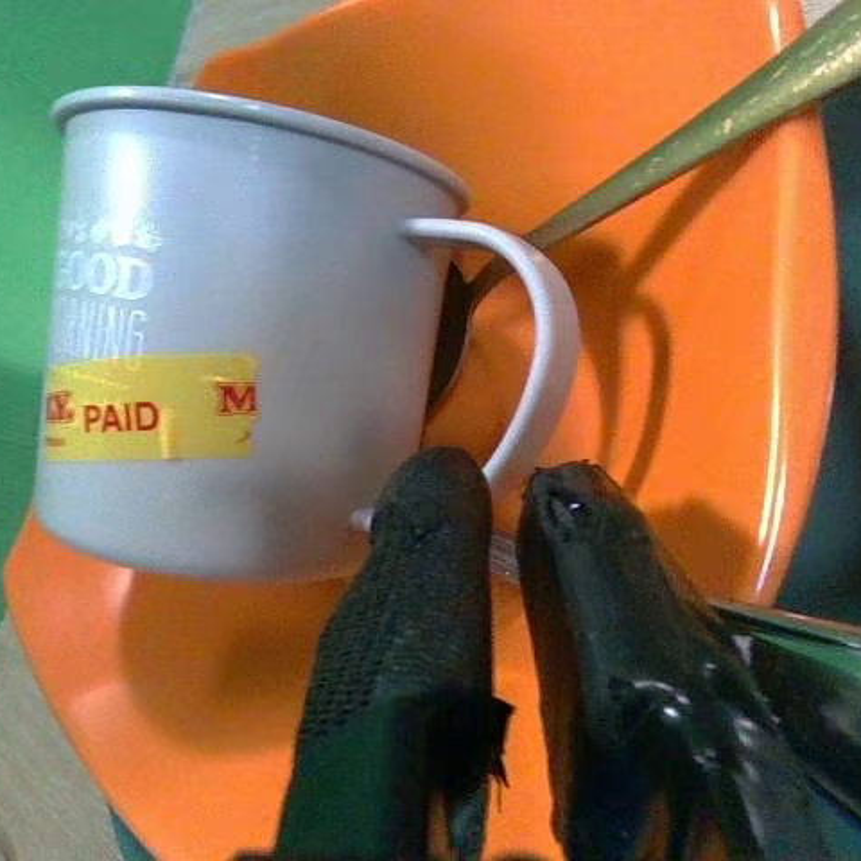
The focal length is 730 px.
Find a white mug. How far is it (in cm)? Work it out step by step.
Location: (252, 255)
Edges: (299, 577), (320, 118)
Size in the image = sqrt((320 - 299)^2 + (577 - 118)^2) = 459 px
Physical size: about 7.4 cm
Distance = focal length * physical size / size in the image = 730 * 7.4 / 459 = 11.8 cm
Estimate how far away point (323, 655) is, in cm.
6.4
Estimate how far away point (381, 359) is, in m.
0.13
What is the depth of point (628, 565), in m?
0.07
